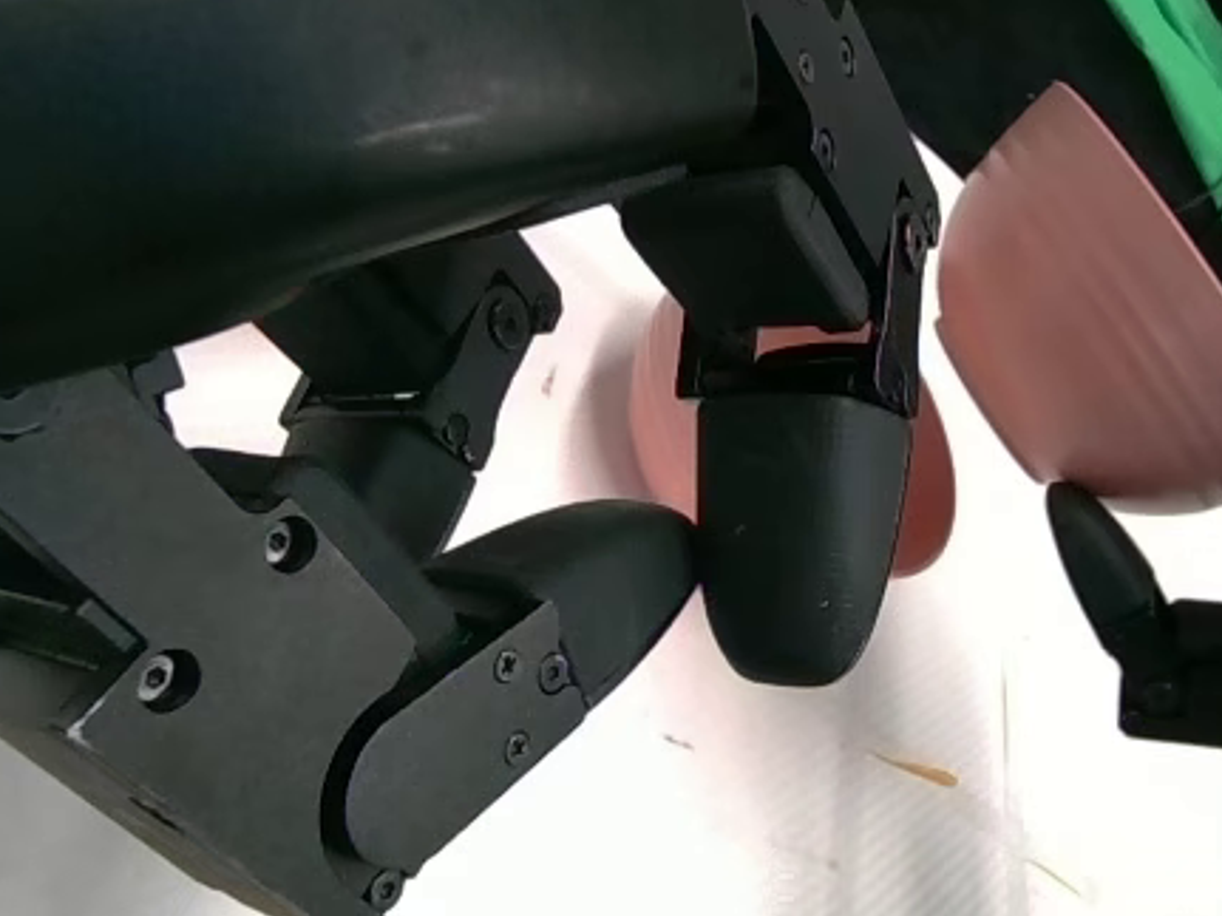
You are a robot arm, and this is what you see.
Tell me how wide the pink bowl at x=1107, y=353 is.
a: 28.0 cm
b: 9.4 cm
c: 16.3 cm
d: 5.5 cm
b
